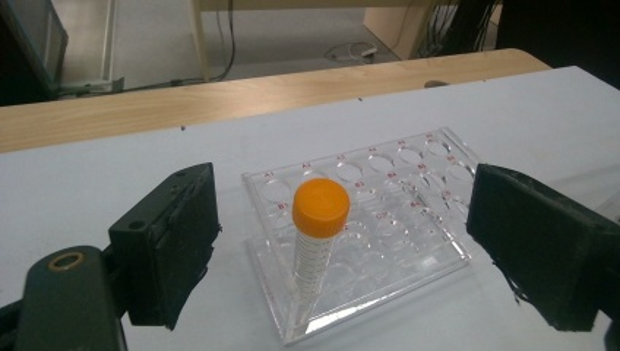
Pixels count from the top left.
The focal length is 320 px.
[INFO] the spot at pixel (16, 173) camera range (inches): 10
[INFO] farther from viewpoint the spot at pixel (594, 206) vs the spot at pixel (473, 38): spot at pixel (473, 38)
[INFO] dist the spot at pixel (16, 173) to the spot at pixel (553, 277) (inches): 14
